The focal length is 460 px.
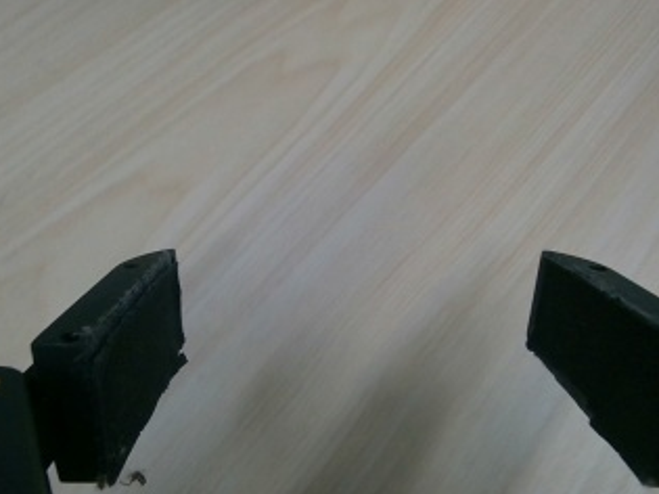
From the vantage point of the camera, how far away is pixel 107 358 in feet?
0.22

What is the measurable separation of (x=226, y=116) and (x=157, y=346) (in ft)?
0.38

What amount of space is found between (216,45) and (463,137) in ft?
0.36

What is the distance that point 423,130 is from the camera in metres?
0.17

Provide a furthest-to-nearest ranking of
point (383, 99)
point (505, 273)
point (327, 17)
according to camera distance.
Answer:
1. point (327, 17)
2. point (383, 99)
3. point (505, 273)

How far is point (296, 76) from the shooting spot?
0.600ft

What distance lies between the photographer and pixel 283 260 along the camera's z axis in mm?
149

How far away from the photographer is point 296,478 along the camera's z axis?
0.401ft

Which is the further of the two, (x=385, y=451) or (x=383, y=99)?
(x=383, y=99)

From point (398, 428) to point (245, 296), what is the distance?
0.06 metres

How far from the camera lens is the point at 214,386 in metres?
0.13

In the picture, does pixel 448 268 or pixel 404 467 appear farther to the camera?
pixel 448 268

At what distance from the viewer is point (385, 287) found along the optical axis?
0.474 ft

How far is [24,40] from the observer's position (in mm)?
196

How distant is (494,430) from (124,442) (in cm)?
9.8

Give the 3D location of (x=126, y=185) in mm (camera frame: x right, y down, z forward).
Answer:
(-74, -23, 163)

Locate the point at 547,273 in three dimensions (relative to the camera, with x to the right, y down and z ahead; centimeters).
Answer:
(4.4, 0.5, 9.4)

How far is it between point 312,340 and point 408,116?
0.09 m

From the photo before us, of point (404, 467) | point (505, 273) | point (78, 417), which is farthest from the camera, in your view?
point (505, 273)

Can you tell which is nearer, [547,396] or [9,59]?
[547,396]

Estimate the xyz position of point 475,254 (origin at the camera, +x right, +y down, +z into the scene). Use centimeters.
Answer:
(4.7, 0.2, 14.9)

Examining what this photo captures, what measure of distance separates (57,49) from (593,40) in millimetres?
227

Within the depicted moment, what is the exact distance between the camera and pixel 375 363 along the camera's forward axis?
0.442 ft
